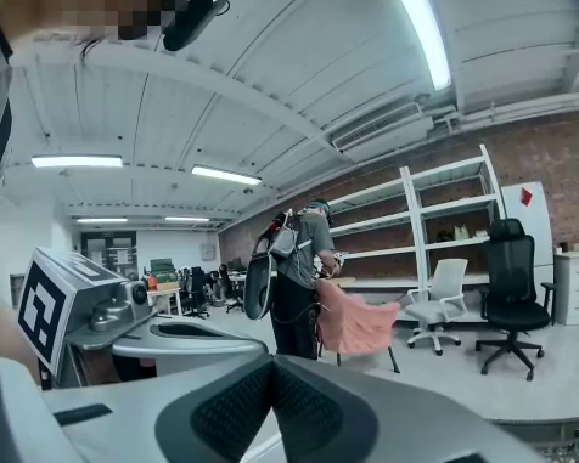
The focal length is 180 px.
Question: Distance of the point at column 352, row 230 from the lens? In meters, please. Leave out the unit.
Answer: 2.563

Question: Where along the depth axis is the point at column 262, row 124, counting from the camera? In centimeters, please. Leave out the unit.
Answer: 209.7

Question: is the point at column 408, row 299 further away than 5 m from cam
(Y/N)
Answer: N

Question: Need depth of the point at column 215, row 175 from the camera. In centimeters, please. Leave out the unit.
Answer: 241.5

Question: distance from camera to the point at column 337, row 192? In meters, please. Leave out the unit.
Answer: 3.078

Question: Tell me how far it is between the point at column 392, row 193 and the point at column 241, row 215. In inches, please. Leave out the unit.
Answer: 144.7

